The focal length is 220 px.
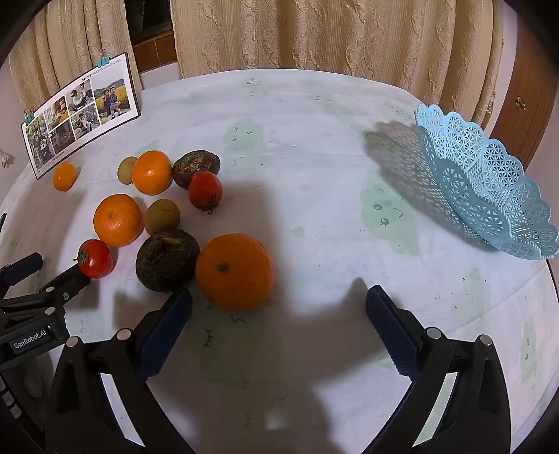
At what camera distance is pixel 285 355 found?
0.095 meters

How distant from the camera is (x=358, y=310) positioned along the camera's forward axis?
0.108 meters

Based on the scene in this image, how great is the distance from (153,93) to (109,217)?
384 millimetres

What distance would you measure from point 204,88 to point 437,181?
41.4cm

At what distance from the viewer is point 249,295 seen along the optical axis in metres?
0.092

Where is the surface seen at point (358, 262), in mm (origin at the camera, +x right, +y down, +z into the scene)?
(51, 21, 126)

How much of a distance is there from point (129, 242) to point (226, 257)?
0.302 feet

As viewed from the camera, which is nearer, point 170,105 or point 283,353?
point 283,353

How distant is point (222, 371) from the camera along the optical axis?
0.294 feet

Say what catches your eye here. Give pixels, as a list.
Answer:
- wooden cabinet (524, 87)
- light blue lattice basket (489, 182)

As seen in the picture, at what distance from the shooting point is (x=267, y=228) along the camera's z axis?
142 mm

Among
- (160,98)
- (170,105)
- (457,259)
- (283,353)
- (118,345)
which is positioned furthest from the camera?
(160,98)

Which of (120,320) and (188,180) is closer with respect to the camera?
(120,320)

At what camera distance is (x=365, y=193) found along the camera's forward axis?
16.1cm

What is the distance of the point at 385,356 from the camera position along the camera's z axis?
3.57 inches

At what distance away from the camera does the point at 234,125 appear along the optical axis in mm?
232

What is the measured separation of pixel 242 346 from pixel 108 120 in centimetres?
43.3

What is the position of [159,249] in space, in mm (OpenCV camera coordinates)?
(-65, 12, 106)
